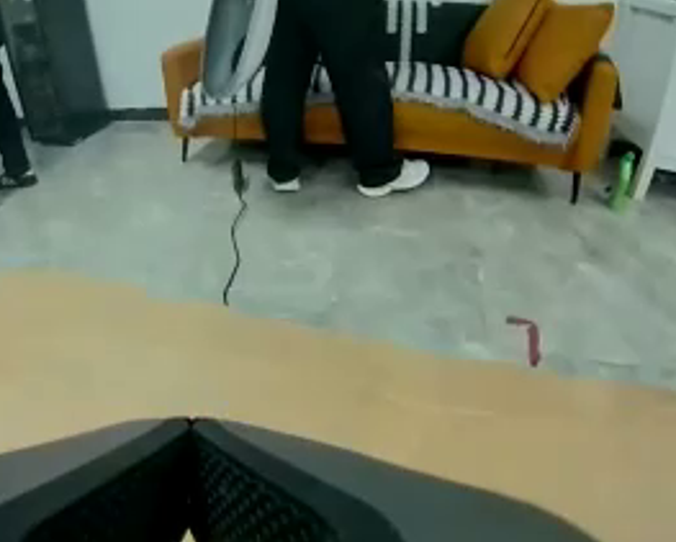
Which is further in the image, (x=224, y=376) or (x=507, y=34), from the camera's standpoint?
(x=507, y=34)

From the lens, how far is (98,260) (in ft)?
3.538

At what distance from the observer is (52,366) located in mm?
283

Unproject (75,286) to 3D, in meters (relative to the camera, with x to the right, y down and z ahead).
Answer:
(-0.284, 0.023, 0.364)

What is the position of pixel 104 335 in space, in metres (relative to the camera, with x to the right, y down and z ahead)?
(-0.215, 0.067, 0.321)

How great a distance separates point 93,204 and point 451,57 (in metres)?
1.692

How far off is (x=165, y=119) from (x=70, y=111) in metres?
0.605

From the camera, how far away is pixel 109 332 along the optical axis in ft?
1.062

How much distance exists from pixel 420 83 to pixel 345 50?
1.288ft

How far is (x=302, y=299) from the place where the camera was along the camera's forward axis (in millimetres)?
1030

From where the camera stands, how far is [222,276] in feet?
3.527

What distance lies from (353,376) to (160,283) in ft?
2.846

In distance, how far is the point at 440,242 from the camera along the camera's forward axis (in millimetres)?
1273

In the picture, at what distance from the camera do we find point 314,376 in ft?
1.056

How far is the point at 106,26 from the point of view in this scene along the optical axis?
176.9cm

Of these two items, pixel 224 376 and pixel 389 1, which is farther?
pixel 389 1

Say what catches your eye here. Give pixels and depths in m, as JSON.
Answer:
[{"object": "orange sofa", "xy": [497, 80], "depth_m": 1.400}]

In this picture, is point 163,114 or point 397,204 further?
point 163,114
